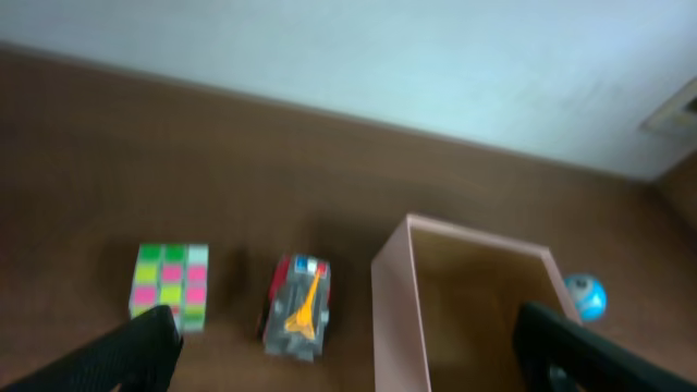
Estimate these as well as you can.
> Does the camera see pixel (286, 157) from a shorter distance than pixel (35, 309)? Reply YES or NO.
NO
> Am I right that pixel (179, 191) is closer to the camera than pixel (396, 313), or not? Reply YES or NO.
NO
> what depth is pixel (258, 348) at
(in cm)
33 cm
